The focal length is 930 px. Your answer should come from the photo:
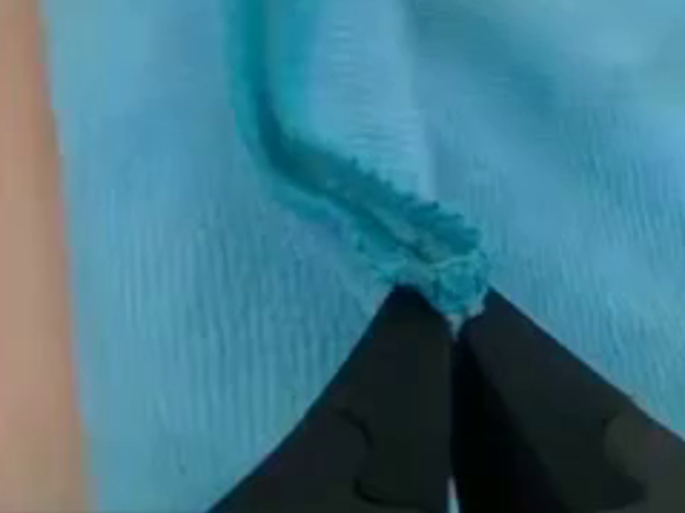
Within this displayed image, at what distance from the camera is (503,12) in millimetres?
194

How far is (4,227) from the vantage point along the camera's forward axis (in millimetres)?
171

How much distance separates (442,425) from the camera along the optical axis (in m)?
0.072

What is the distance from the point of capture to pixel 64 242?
17.1 cm

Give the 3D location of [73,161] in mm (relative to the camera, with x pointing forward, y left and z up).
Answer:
(172, 49, 18)

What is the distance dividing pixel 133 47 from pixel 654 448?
137mm

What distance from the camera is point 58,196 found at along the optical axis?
174 mm

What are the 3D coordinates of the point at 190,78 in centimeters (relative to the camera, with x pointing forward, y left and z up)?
(17.3, 2.8, 3.4)

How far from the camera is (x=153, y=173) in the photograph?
0.554ft

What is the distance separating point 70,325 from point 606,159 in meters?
0.108

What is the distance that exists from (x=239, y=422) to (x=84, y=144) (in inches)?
2.34

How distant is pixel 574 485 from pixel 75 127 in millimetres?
135

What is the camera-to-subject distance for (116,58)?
176 mm

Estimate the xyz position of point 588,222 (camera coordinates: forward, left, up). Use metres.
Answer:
(0.182, -0.049, 0.007)

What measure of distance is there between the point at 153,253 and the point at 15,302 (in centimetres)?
2.6

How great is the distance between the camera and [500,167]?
0.183 m

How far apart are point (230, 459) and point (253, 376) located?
1.3 centimetres

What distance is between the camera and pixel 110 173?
17.0 centimetres
